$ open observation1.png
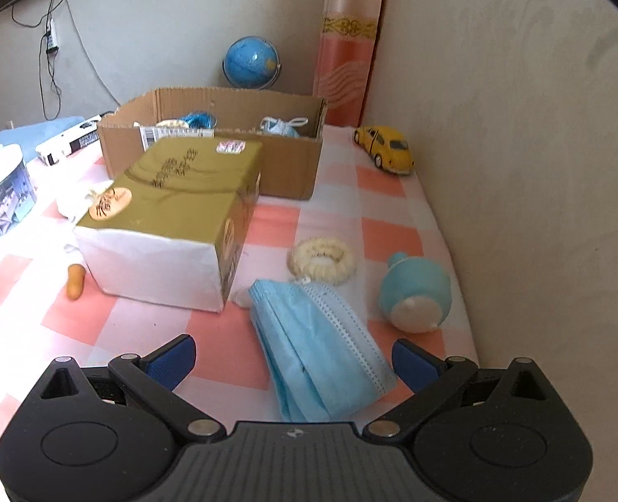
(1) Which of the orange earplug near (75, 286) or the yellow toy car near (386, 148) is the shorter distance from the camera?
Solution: The orange earplug
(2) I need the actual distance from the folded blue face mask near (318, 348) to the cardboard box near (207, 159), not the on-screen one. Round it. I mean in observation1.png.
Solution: 6 inches
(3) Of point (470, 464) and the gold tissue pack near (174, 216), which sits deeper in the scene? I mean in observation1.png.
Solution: The gold tissue pack near (174, 216)
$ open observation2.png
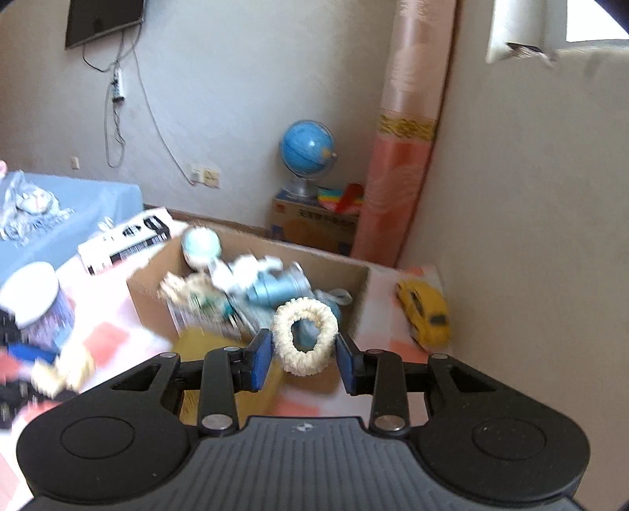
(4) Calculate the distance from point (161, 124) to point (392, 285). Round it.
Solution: 54 inches
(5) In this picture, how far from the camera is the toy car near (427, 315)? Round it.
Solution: 13 inches
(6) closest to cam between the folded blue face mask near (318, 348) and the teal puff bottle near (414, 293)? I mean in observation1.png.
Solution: The folded blue face mask
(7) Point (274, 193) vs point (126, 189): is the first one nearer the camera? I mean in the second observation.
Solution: No
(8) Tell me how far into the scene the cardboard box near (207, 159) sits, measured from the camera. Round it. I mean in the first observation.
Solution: 8 inches
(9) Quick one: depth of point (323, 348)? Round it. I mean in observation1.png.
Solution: 6 inches
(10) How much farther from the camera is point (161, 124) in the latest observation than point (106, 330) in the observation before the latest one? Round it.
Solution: 41 inches
